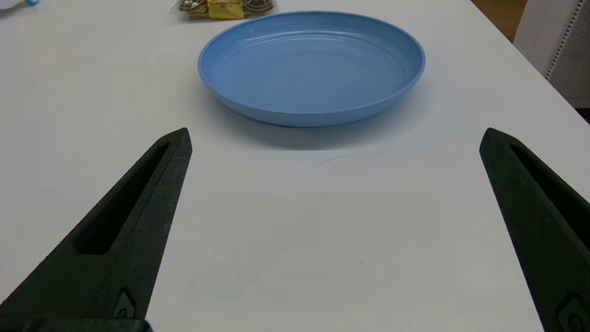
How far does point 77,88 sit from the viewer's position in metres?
0.40

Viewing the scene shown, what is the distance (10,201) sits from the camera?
0.937 feet

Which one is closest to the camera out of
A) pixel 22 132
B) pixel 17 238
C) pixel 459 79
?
pixel 17 238

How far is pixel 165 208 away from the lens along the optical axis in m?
0.10

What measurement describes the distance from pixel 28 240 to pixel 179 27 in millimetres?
366

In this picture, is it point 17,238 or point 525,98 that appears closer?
point 17,238

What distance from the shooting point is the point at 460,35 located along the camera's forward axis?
491 millimetres

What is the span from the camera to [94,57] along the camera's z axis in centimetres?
45.3

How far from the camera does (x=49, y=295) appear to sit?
6.6 centimetres

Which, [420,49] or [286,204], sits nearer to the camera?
[286,204]

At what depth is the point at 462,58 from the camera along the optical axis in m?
0.45

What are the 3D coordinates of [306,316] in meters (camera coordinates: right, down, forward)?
(0.007, 0.091, 0.225)

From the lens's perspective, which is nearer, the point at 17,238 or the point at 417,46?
the point at 17,238

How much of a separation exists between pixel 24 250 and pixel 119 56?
28.8cm

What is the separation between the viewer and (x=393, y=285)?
24.1 cm

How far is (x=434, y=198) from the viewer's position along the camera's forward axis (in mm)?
293

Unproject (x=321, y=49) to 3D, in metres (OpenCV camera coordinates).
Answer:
(0.032, -0.140, 0.453)

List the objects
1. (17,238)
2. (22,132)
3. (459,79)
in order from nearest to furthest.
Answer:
(17,238) < (22,132) < (459,79)

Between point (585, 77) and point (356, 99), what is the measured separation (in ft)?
4.51

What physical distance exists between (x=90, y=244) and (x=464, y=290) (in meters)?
0.23

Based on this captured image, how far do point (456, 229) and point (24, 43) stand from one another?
1.933 ft

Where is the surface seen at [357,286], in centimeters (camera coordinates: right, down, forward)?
(3.9, 7.7, 24.0)

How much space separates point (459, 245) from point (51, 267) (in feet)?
0.83
